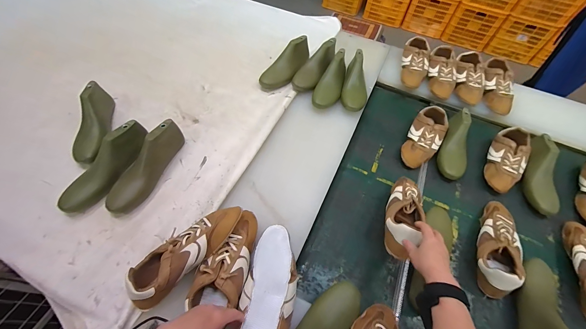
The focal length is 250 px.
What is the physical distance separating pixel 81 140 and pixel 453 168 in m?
1.113

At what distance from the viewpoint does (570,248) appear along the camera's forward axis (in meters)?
0.676

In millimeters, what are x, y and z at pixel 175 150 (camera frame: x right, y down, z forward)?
(-338, -41, 730)

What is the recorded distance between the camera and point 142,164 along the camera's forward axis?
0.659 meters

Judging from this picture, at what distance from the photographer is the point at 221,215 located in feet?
1.857

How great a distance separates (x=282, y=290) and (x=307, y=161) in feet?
1.230

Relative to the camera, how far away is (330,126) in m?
0.835

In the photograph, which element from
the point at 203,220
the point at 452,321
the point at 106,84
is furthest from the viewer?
the point at 106,84

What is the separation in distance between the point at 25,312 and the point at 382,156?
1093 mm

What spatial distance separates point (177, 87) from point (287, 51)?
412 millimetres

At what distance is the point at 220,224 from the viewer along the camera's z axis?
54.9 centimetres

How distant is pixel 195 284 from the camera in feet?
1.650

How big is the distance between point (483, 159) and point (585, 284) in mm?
392

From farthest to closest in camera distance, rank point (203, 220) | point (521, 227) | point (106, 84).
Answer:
point (106, 84) → point (521, 227) → point (203, 220)

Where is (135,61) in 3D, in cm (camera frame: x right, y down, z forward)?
(-55.8, -36.5, 89.9)

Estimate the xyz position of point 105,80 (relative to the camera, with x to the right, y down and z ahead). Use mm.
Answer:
(-630, -284, 854)

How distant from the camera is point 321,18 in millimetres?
1210

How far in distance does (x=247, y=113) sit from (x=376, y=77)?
0.544 metres

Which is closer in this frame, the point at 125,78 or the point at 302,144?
the point at 302,144

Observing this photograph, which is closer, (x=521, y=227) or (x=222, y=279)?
(x=222, y=279)

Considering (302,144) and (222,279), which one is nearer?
(222,279)

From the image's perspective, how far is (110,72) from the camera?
2.857ft

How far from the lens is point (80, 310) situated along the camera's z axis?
523mm
